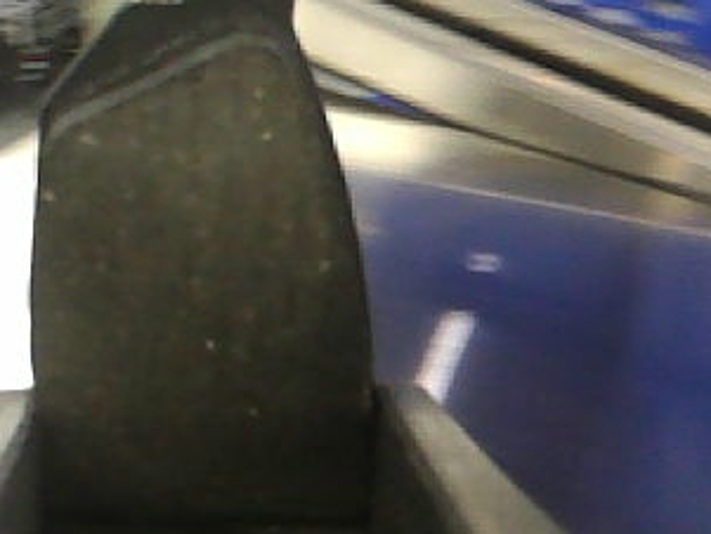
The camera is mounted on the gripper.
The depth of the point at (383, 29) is 732 millimetres.
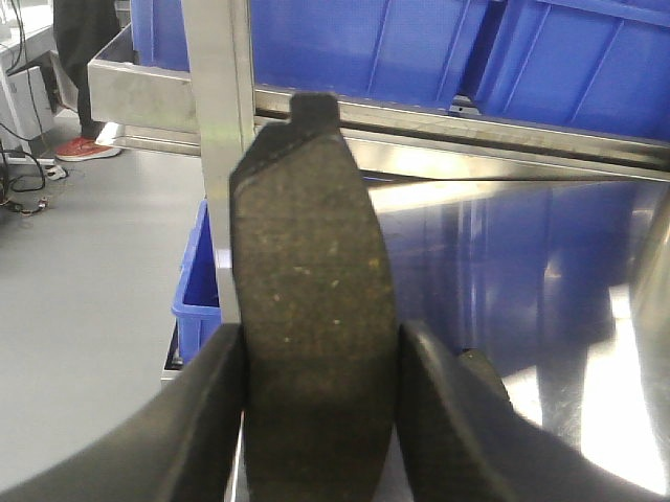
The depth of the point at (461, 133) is 675 millimetres.
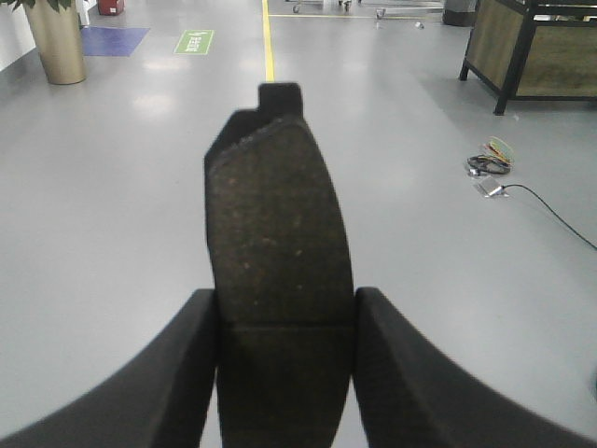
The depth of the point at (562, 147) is 2448 millimetres.
